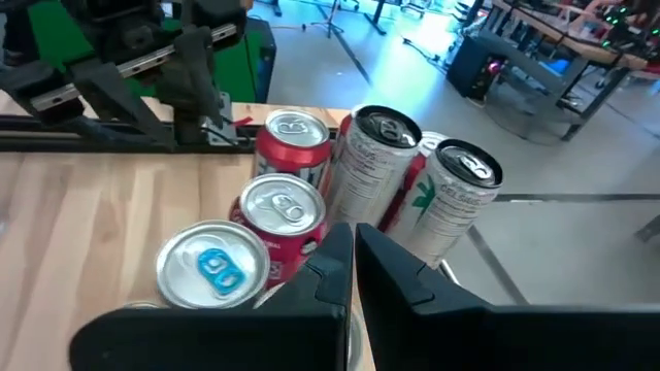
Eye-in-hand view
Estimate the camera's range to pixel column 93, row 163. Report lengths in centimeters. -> 54.5 centimeters
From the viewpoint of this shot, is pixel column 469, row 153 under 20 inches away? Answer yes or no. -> yes
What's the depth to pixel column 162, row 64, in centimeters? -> 28.3 centimeters
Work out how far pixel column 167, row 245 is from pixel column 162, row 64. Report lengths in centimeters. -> 18.9 centimeters
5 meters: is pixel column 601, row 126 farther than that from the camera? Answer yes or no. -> no
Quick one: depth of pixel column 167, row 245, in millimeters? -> 162 millimeters
